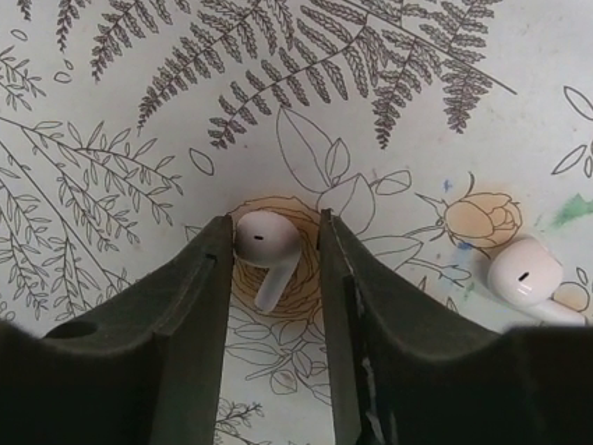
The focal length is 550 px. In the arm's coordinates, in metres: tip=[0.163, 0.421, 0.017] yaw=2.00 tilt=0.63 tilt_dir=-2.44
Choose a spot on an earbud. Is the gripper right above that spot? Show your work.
Earbud: at (267, 240)
Spot straight below the gripper: (275, 229)
Gap right in the picture ≈ -0.002 m
Gap up in the picture ≈ -0.002 m
Picture right, in the arm's axes = (cos(yaw), sin(yaw)) = (cos(2.00), sin(2.00)) = (-0.416, 0.909)
Picture up, in the arm's axes = (-sin(yaw), cos(yaw)) = (-0.909, -0.416)
Move = gap right × picture right + gap up × picture up = -0.002 × (-0.416, 0.909) + (-0.002) × (-0.909, -0.416) = (0.003, -0.001) m
New position = tip + move = (0.163, 0.421) + (0.003, -0.001) = (0.166, 0.420) m
Length of the move = √(0.003² + (-0.001)²) = 0.003 m
Lined up (within 0.02 m)? 0.003 < 0.02, so yes
